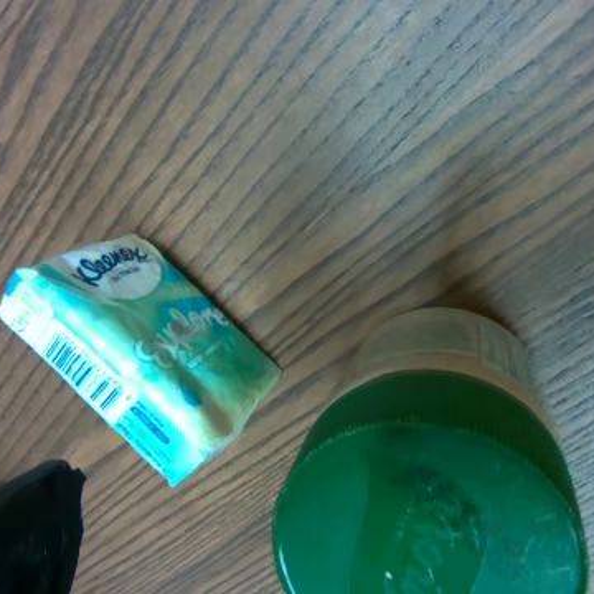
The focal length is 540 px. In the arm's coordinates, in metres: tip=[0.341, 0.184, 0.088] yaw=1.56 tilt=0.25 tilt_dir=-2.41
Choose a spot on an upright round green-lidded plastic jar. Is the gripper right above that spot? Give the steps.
Upright round green-lidded plastic jar: pixel (423, 497)
Spot straight below the gripper: (372, 461)
Gap right in the image ≈ 0.010 m
Gap up in the image ≈ -0.007 m
Image right, in the arm's axes = (cos(yaw), sin(yaw)) = (cos(1.56), sin(1.56)) = (0.011, 1.000)
Image up, in the arm's axes = (-sin(yaw), cos(yaw)) = (-1.000, 0.011)
Move = gap right × image right + gap up × image up = 0.010 × (0.011, 1.000) + (-0.007) × (-1.000, 0.011) = (0.007, 0.010) m
Goal = tip + move = (0.341, 0.184) + (0.007, 0.010) = (0.348, 0.194) m
Distance to move = √(0.007² + 0.010²) = 0.012 m
Lined up (within 0.02 m)? 0.012 < 0.02, so yes
